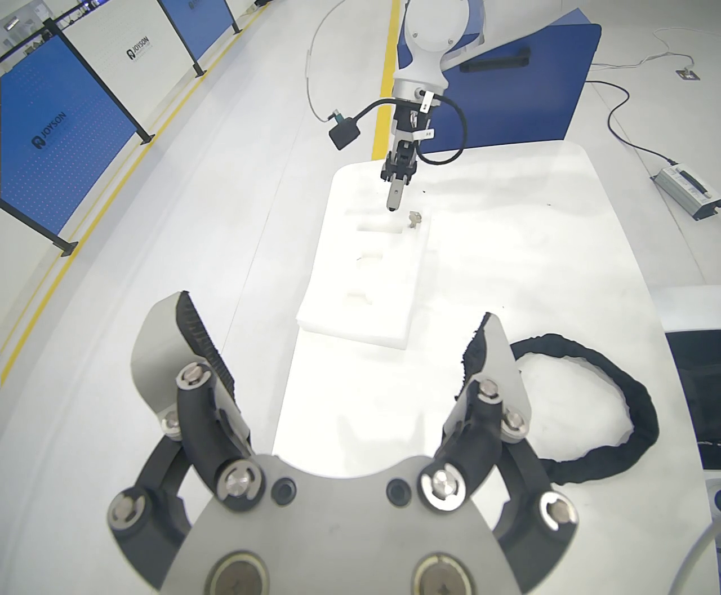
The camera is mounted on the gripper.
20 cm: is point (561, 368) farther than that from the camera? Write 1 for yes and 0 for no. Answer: 1
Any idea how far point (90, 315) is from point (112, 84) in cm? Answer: approx. 259 cm
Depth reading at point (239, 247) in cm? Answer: approx. 160 cm
